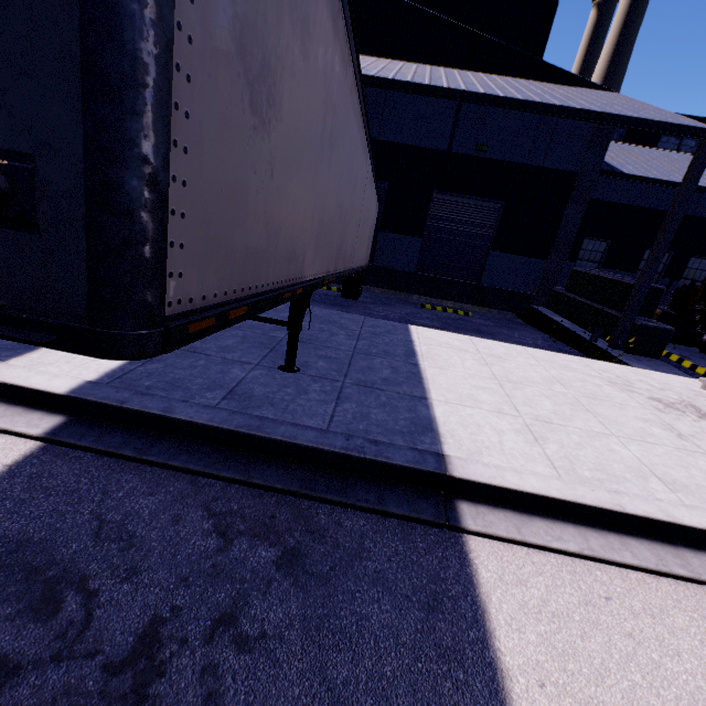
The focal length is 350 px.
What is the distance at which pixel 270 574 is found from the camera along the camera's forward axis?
98.2 inches

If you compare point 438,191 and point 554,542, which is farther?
point 438,191

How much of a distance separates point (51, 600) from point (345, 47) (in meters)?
5.19

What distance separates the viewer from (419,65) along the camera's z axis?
12.6 m

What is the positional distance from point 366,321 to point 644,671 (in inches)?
259

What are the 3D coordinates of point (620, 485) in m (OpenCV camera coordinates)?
(2.82, 1.40, 3.72)

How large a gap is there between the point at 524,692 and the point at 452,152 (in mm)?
16324

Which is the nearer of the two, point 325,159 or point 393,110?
point 325,159

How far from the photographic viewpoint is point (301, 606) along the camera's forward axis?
2328 millimetres

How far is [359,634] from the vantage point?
2.23m

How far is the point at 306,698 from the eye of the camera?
189 cm

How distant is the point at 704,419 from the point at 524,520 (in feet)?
16.2

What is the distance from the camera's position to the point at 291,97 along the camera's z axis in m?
2.39

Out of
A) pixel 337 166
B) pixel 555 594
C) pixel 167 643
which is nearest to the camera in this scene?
pixel 167 643

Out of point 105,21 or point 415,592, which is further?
point 415,592

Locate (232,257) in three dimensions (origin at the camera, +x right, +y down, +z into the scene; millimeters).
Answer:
(-669, -529, 1956)

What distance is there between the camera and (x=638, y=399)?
244 inches

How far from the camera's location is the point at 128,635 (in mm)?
2023

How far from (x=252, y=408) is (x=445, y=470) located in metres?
2.15

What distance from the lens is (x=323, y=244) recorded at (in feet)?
14.9

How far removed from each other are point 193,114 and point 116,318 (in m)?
0.84

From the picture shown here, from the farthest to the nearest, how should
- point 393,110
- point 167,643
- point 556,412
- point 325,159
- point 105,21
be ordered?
1. point 393,110
2. point 556,412
3. point 325,159
4. point 167,643
5. point 105,21

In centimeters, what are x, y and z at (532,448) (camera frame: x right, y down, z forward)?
(209, 112, 412)
